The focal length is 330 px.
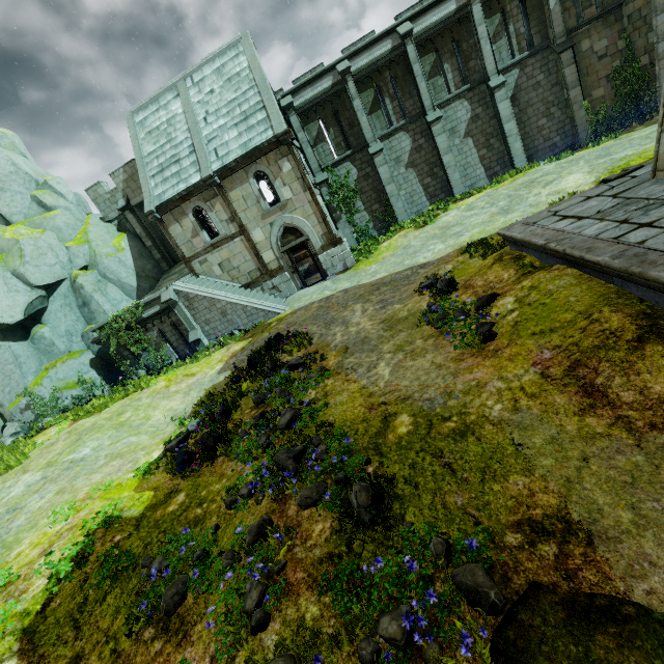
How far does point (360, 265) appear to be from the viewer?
1842cm

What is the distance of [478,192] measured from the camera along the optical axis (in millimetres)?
19062

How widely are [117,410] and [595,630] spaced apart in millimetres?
14904

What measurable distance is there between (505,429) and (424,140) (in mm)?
20502

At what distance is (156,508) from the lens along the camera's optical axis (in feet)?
22.9

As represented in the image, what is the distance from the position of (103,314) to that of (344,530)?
21.2 meters

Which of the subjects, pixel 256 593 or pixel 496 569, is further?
pixel 256 593

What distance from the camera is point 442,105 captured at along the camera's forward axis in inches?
774

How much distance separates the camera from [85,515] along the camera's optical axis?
7.38 meters

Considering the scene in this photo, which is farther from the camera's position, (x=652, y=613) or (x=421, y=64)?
(x=421, y=64)

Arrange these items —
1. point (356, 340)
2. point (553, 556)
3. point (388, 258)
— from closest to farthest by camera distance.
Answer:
point (553, 556), point (356, 340), point (388, 258)

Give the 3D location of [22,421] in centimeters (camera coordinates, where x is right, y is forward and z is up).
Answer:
(-1685, 1806, -488)

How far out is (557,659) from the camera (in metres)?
2.65

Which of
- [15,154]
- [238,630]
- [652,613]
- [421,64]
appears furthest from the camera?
[15,154]

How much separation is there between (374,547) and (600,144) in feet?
74.2

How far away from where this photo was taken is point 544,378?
5.24m

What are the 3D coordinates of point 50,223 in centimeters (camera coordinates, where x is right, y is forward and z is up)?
(-1731, 2041, 666)

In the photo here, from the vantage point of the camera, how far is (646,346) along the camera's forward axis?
453 cm

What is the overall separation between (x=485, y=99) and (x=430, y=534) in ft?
77.3

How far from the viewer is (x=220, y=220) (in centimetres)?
1825

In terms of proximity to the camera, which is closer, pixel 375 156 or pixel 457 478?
pixel 457 478

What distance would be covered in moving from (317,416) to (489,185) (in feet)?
59.6

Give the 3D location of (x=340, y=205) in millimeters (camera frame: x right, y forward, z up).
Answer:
(561, 21109, 8015)
